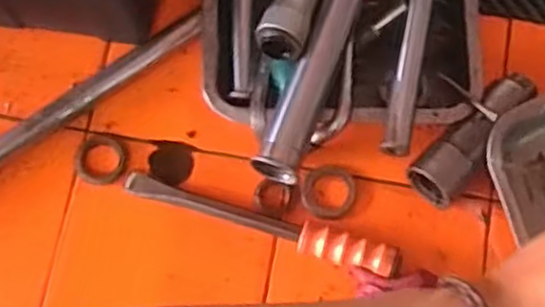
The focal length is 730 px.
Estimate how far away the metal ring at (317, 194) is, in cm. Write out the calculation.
Edge pixels: (299, 192), (358, 192)
True span across the line of sight ≈ 5.7 cm
Span in pixels = 358 − 299 = 59 px
Distance from the camera = focal length × true span ÷ span in pixels = 730 × 5.7 ÷ 59 = 70.5 cm
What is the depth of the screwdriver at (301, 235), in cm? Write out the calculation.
Edge pixels: (125, 179), (400, 266)
True span across the line of sight ≈ 27.0 cm
Span in pixels = √((400 − 125)² + (266 − 179)²) = 288 px
Distance from the camera = focal length × true span ÷ span in pixels = 730 × 27.0 ÷ 288 = 68.4 cm
